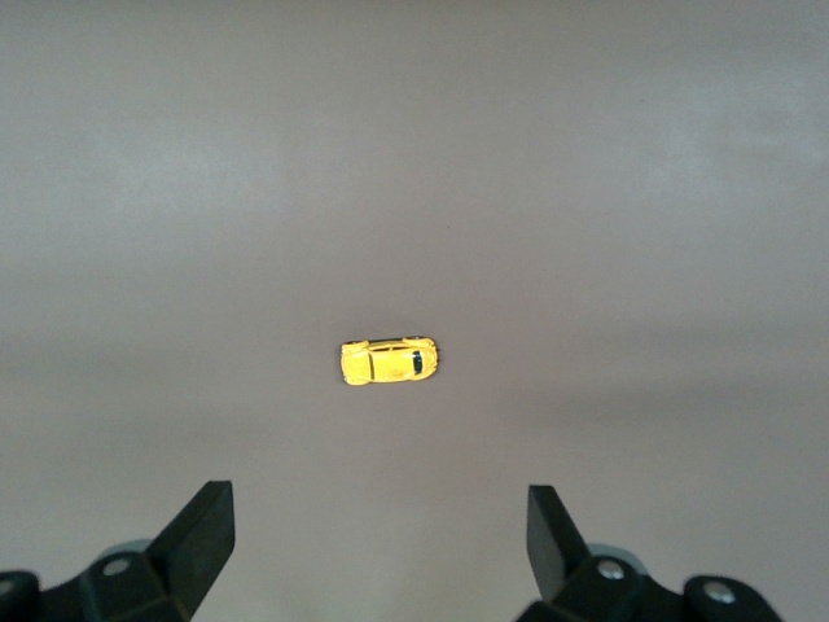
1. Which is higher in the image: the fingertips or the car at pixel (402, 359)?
the car at pixel (402, 359)
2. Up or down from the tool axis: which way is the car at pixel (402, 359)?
down
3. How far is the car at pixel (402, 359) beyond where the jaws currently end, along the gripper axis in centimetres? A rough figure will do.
37 cm
